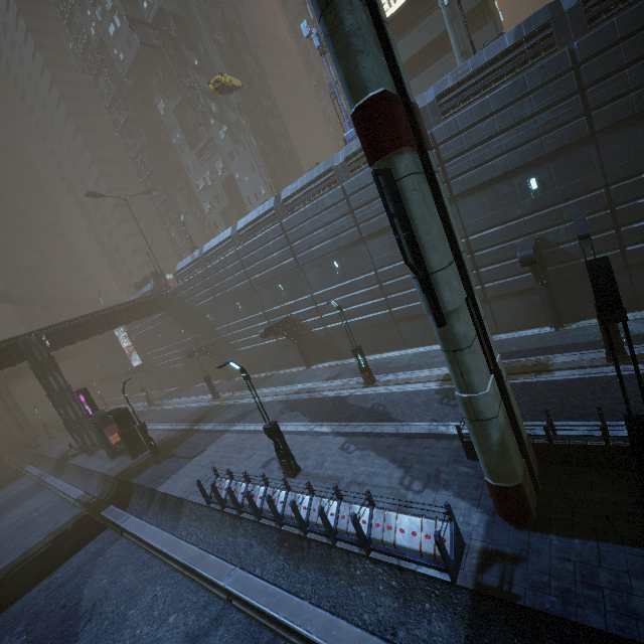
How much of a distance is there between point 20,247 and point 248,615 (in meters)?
98.4

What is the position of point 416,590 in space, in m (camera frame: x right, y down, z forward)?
(2.27, 6.48, 7.79)

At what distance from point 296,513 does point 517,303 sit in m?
15.6

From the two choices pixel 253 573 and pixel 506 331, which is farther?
pixel 506 331

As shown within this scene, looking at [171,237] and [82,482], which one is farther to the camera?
[171,237]

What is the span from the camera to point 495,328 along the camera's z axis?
62.2 feet

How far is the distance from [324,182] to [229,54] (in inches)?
1460

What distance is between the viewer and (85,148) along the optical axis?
62969 mm

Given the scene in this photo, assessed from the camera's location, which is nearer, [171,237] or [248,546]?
[248,546]

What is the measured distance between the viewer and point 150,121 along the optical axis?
162 feet

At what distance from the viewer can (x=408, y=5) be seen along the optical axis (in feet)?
80.6

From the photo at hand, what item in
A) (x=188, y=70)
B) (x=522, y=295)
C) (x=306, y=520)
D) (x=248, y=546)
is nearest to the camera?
(x=306, y=520)

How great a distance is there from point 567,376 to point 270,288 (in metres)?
21.6

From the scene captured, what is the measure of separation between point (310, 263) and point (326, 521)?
18.5m

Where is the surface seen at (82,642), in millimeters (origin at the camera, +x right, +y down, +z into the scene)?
(-8391, 11205, 11258)

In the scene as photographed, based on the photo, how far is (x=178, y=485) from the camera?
17062 millimetres

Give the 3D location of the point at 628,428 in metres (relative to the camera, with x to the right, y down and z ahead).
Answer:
(5.91, 2.05, 6.21)

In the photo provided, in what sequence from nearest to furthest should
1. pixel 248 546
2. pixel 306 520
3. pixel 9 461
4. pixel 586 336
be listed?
pixel 306 520 < pixel 248 546 < pixel 586 336 < pixel 9 461

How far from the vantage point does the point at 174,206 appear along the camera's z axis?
165ft

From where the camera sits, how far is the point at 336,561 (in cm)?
938

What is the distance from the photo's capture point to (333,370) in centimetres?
2472

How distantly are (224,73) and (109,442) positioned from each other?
3212 centimetres

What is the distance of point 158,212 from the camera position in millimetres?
52719
